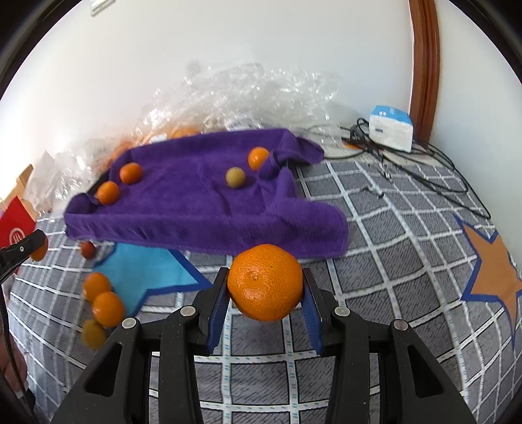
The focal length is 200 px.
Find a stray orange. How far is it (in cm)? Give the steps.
Pixel: (258, 155)
Edges: (249, 166), (264, 147)
Span in the image = sqrt((264 - 249)^2 + (166 - 147)^2) = 24 px
Physical span: about 3.1 cm
Depth = focal length * physical span / span in the image = 200 * 3.1 / 24 = 25.8 cm
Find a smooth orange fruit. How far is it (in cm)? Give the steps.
Pixel: (265, 276)
Edges: (227, 282), (302, 282)
Span in the image = 302 - 227 = 75 px
Physical span: about 3.8 cm
Depth = focal length * physical span / span in the image = 200 * 3.8 / 75 = 10.1 cm
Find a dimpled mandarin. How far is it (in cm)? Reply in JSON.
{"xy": [107, 193], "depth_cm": 23.7}
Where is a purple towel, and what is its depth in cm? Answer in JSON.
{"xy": [183, 206], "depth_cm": 22.4}
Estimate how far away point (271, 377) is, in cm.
10.1
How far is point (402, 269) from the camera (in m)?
0.14
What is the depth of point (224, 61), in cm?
33.2
